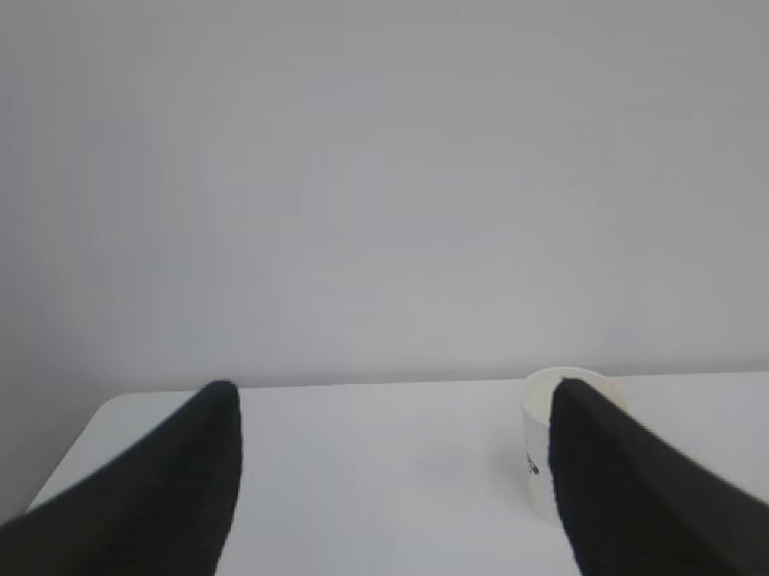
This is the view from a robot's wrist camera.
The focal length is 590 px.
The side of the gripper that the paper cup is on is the right.
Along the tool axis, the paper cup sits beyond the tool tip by 12.9 inches.
